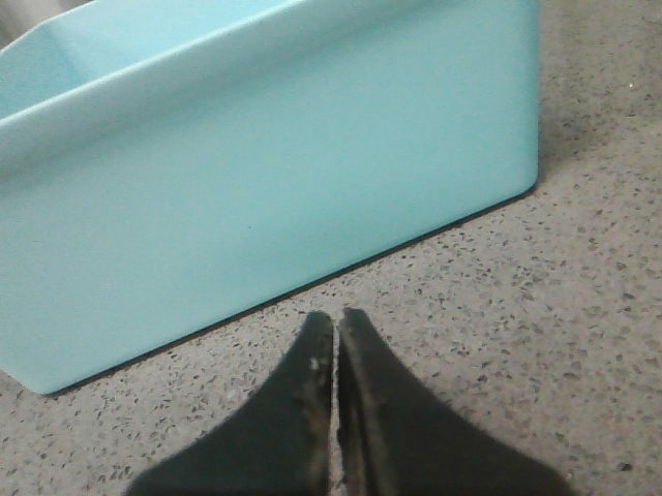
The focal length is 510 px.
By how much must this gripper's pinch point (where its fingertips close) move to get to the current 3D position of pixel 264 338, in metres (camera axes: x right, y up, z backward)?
(-0.026, -0.011, -0.085)

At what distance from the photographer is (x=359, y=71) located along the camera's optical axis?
16.0 cm

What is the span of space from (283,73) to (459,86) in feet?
0.200

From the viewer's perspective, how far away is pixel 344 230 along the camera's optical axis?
19.8 cm

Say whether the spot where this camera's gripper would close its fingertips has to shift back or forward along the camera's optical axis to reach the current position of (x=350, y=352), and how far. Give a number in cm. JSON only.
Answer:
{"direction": "back", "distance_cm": 2.6}

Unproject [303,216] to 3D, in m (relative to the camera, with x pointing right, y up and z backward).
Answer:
(-0.010, 0.004, -0.187)

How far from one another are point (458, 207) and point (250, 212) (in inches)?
3.36

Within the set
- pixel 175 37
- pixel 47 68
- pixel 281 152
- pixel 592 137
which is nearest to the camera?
pixel 281 152

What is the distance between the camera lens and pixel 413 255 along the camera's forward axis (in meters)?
0.212

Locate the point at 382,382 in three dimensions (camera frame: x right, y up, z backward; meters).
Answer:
(0.008, -0.024, -0.080)

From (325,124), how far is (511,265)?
88 millimetres

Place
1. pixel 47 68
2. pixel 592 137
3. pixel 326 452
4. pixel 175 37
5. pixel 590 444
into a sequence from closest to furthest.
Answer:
pixel 326 452, pixel 590 444, pixel 592 137, pixel 47 68, pixel 175 37

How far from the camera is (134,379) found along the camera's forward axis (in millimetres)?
204

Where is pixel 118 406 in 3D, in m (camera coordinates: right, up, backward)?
(-0.081, -0.068, -0.196)

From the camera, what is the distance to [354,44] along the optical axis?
0.504 feet

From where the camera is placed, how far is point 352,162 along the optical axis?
0.587 ft

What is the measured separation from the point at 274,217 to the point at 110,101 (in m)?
0.066

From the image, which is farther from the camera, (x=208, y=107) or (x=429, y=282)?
(x=429, y=282)

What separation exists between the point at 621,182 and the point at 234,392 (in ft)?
0.570

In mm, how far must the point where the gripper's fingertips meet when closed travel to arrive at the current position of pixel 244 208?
79

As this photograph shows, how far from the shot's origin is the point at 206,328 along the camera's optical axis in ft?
0.705

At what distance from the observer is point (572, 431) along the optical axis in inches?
5.52

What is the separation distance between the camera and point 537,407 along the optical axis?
0.148m

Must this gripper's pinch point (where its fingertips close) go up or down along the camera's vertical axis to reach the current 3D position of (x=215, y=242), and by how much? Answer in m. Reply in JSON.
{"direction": "up", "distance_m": 0.028}

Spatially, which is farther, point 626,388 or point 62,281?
point 62,281

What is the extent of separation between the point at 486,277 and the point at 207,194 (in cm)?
10.6

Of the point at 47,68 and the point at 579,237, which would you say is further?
the point at 47,68
